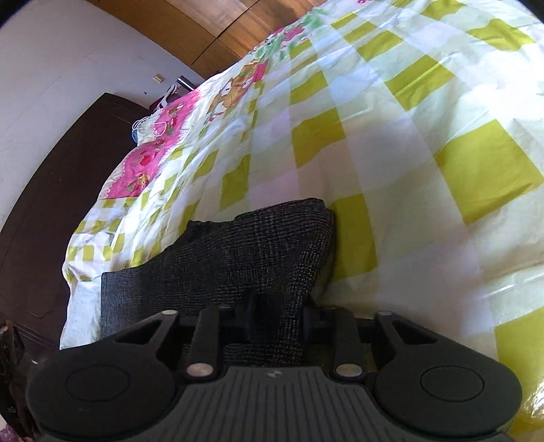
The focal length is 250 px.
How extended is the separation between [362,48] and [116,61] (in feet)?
6.88

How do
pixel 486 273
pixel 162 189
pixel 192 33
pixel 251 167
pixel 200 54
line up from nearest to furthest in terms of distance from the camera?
pixel 486 273
pixel 251 167
pixel 162 189
pixel 192 33
pixel 200 54

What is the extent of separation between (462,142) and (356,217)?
3.19 inches

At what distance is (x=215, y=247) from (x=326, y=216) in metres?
0.08

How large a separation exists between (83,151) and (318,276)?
1.46 metres

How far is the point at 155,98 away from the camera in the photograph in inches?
62.72

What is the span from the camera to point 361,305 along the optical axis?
119 mm

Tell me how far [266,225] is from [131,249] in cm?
51.7

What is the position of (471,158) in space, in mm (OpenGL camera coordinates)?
(105, 41, -100)

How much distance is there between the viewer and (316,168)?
0.20 metres

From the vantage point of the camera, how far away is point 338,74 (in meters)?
0.25

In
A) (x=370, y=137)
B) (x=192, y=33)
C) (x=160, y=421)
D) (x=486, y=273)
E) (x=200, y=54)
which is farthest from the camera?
(x=200, y=54)

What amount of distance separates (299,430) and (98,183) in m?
1.38

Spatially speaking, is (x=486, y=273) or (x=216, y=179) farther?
(x=216, y=179)

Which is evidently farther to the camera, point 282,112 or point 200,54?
point 200,54

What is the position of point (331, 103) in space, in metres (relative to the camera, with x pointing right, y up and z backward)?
(0.058, 0.134, -0.228)

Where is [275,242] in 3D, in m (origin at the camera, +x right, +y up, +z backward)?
(0.001, -0.004, -0.152)

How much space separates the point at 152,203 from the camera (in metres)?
0.61

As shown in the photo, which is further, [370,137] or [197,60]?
[197,60]

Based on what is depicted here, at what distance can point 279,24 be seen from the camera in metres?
1.57

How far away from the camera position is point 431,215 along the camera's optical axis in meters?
0.11

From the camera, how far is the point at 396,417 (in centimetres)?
3.9

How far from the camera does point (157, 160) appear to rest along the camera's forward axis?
2.826 feet
